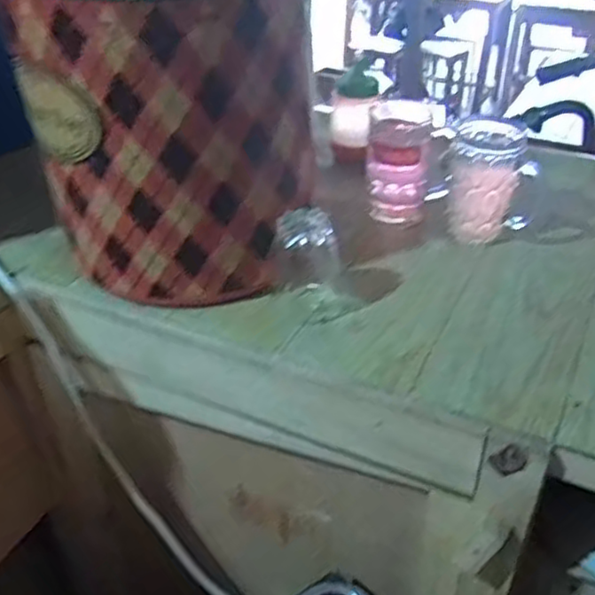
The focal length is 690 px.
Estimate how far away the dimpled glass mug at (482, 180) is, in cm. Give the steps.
Edges: (495, 118), (469, 244)
Actual size ≈ 14.5 cm
Apparent size = √((495 − 469)² + (244 − 118)²) = 129 px
Depth = focal length × actual size / apparent size = 690 × 14.5 / 129 = 77.6 cm
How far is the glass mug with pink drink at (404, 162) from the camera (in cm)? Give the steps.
Edges: (404, 99), (391, 224)
Actual size ≈ 14.4 cm
Apparent size = √((404 − 391)² + (224 − 99)²) = 126 px
Depth = focal length × actual size / apparent size = 690 × 14.4 / 126 = 78.9 cm
